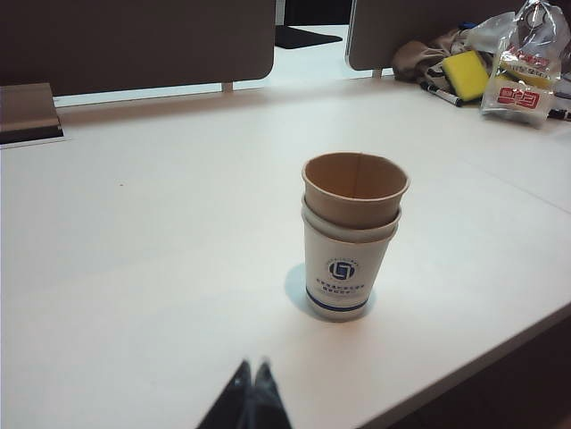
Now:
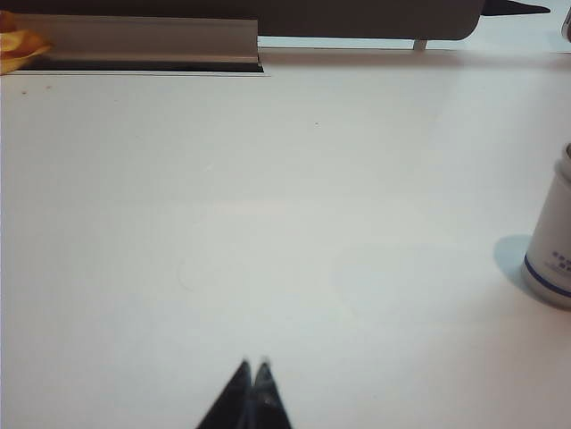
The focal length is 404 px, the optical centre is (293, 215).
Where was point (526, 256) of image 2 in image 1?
[306, 284]
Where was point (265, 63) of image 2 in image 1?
[65, 125]
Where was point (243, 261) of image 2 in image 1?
[36, 361]
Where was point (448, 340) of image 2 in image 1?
hidden
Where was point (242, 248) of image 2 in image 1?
[35, 347]
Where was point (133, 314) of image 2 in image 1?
out of view
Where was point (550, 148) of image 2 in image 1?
hidden
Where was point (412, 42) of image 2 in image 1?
[219, 85]
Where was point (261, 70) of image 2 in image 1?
[61, 133]
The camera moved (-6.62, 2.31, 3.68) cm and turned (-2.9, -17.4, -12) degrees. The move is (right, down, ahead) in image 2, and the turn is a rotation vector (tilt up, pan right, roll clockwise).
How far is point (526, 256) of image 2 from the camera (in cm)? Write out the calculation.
In image 1: (306, 284)
Lens distortion: small
Corrected for the turn = (306, 284) rotated by (2.9, 17.4, 12) degrees = (419, 281)
Shift in x = 419 - 526 = -107 px
Pixels from centre = 419 - 293 = 126 px
Depth = (focal length * move right - pixels from centre * move ahead) / shift = (404 * (-6.62) - 126 * 3.68) / (-107) = (-2674.48 - 463.68) / (-107) = -3138.16 / (-107) = 29.3 cm
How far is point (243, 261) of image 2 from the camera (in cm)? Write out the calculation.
In image 1: (36, 361)
Lens distortion: small
Corrected for the turn = (36, 361) rotated by (2.9, 17.4, 12) degrees = (168, 284)
Shift in x = 168 - 243 = -75 px
Pixels from centre = 168 - 293 = -125 px
Depth = (focal length * move right - pixels from centre * move ahead) / shift = (404 * (-6.62) - (-125) * 3.68) / (-75) = (-2674.48 - (-460)) / (-75) = -2214.48 / (-75) = 29.5 cm
